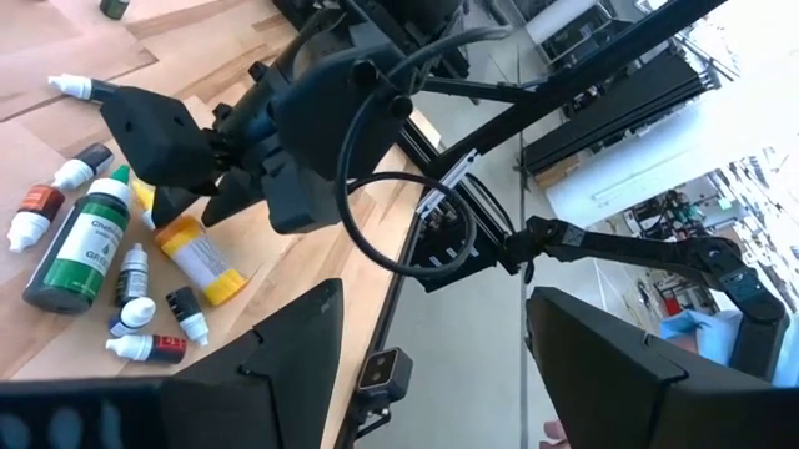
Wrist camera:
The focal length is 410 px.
(1) Looking at this frame, should the TCP go left to align with the green bottle seen at (65, 284)?
(1) Yes
(2) No
Solution: (1) Yes
(2) Looking at this frame, should the TCP go left to align with the orange-and-yellow bottle seen at (181, 237)?
(1) Yes
(2) No
Solution: (1) Yes
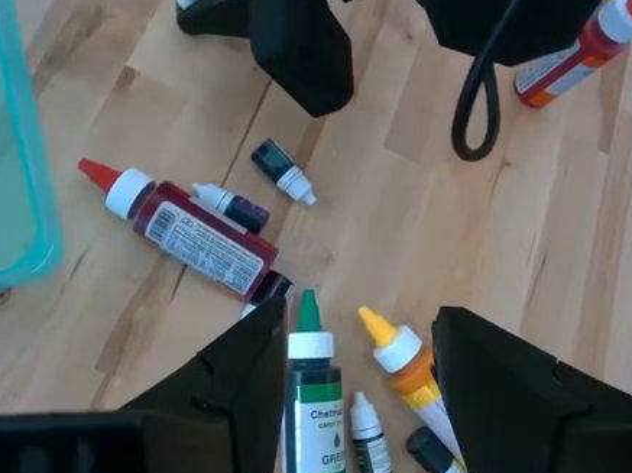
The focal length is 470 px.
(3) Looking at this frame, should the TCP go left to align with the orange bottle seen at (401, 352)?
(1) Yes
(2) No
Solution: (2) No
(4) Looking at this frame, should the TCP go left to align with the green-tipped bottle seen at (314, 421)?
(1) Yes
(2) No
Solution: (1) Yes
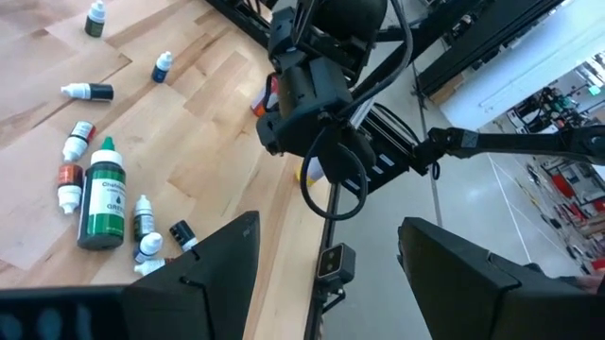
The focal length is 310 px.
(5) Looking at this frame, should the TCP go left to align with the green bottle?
(1) No
(2) Yes
Solution: (2) Yes
